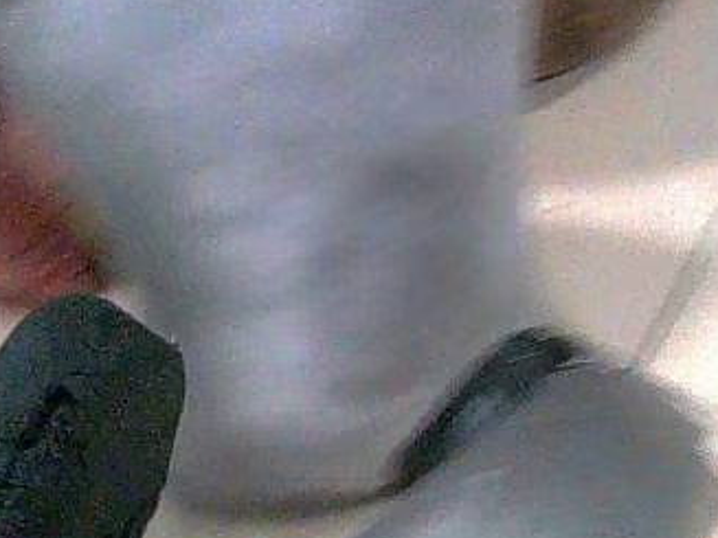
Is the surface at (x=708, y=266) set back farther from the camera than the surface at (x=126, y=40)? yes
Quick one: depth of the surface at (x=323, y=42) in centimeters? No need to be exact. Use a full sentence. The surface at (x=323, y=42) is at a depth of 35 centimeters.
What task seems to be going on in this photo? Handling a piece of cloth
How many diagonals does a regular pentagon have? Five diagonals
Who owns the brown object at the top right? I can't tell from the photo who owns the brown object.
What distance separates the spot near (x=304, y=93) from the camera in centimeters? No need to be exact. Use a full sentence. From the viewpoint of this photo, the spot near (x=304, y=93) is 36 centimeters away.
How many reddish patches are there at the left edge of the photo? There is one reddish patch at the left edge.
